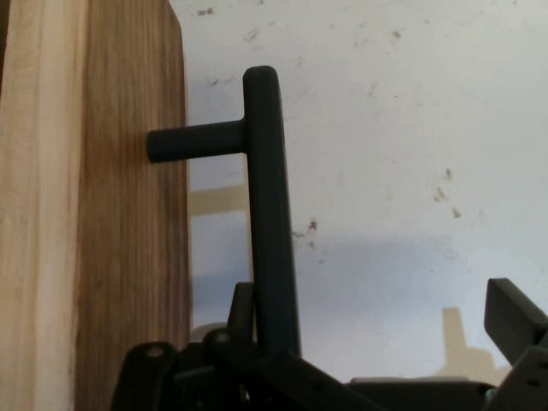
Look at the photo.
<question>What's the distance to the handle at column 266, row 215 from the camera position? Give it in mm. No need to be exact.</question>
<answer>183 mm from the camera.</answer>
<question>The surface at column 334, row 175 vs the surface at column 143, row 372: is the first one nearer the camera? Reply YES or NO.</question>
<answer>NO</answer>
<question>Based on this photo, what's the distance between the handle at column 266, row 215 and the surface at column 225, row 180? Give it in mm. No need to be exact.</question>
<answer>Roughly 99 mm.</answer>
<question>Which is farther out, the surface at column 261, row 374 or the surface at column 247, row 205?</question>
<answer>The surface at column 247, row 205.</answer>
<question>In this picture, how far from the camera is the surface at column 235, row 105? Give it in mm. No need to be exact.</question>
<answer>The depth is 292 mm.</answer>
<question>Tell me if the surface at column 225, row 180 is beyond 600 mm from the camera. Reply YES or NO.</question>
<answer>NO</answer>
